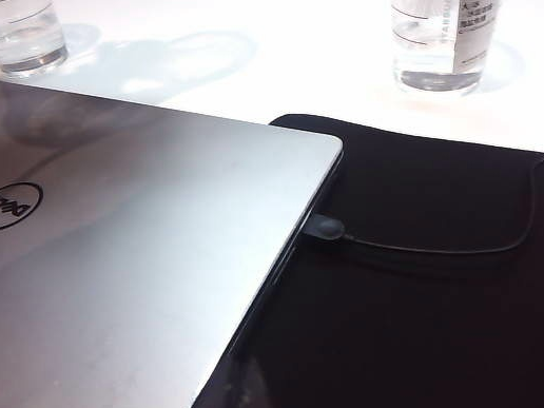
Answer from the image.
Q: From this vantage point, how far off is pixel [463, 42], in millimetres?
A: approximately 314 millimetres
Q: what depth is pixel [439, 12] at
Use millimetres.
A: approximately 302 millimetres
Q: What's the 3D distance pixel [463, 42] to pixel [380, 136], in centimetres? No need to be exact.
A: approximately 8 centimetres
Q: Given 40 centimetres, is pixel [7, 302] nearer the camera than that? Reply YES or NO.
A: YES
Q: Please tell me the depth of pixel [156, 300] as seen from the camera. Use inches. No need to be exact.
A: approximately 8 inches
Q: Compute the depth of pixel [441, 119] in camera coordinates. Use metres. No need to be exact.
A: approximately 0.33 metres
